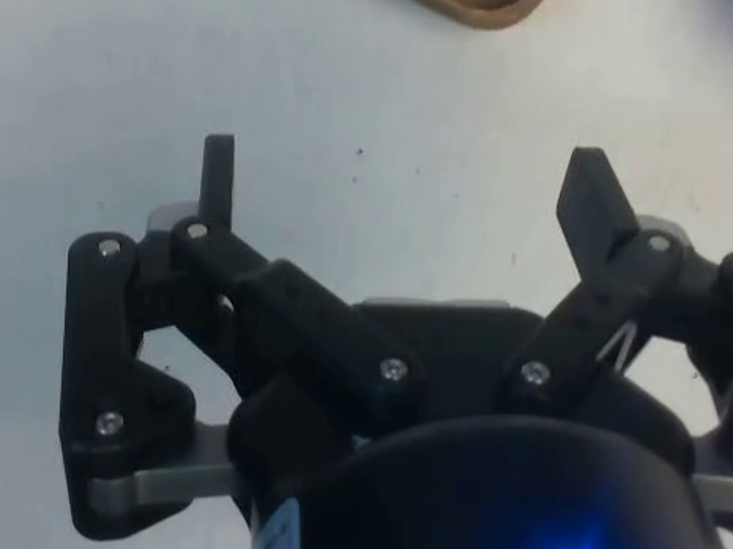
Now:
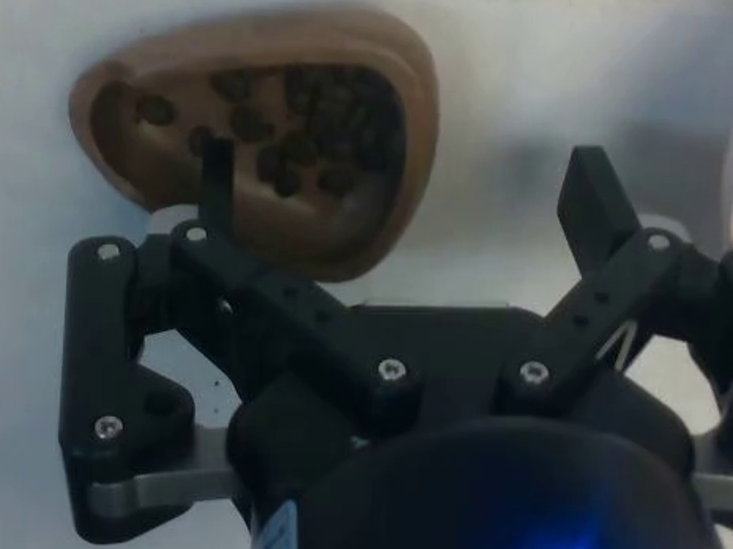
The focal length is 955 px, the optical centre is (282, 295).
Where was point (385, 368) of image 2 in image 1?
moved
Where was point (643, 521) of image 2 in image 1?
on the gripper
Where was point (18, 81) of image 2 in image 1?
out of view
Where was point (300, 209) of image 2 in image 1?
out of view
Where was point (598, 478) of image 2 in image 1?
on the gripper
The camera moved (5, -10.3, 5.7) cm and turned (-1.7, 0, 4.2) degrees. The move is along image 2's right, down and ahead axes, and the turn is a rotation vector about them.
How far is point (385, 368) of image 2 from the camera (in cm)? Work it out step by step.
Same point in image 1: it moved, so can't triangulate
Depth by eye ≈ 13.5 cm
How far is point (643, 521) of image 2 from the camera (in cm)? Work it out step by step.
Same point in image 1: it moves with the camera, so can't triangulate
Depth by eye ≈ 11.1 cm
